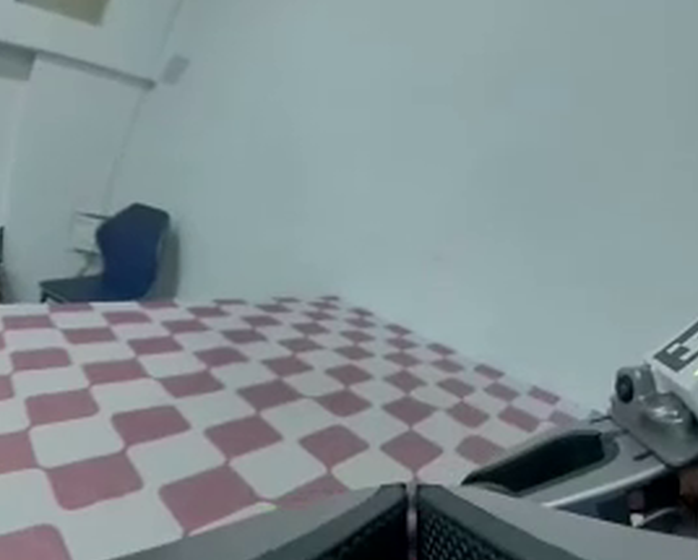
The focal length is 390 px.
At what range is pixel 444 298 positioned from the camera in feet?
3.316

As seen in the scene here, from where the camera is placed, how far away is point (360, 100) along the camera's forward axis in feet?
3.930

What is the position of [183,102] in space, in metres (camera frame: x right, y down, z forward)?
(-0.918, -0.958, 2.012)

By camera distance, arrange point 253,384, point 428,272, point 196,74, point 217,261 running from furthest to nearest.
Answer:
point 196,74 → point 217,261 → point 428,272 → point 253,384

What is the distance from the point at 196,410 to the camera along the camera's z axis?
0.494 metres

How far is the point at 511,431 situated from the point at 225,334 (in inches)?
21.95

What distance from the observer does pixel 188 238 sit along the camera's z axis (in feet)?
6.309

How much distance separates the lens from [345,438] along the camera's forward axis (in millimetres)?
501

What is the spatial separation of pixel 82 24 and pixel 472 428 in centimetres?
252.2

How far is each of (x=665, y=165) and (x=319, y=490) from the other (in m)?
0.881

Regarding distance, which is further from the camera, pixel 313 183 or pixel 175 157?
pixel 175 157

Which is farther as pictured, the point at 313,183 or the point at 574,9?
the point at 313,183

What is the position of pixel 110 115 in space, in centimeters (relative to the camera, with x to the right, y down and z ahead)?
(-137.2, -92.3, 203.0)

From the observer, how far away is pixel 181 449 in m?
0.412

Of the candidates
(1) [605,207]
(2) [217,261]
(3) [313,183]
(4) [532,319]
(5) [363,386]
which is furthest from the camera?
(2) [217,261]

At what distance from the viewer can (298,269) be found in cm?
138.7

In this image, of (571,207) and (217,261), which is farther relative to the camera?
(217,261)

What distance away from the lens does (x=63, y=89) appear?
179.5 centimetres

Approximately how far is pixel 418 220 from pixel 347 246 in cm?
26.6

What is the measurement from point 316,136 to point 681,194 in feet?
3.624

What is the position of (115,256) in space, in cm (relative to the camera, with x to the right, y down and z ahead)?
(-118.5, -12.1, 189.5)

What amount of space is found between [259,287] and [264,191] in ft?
1.229

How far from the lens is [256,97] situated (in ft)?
5.144
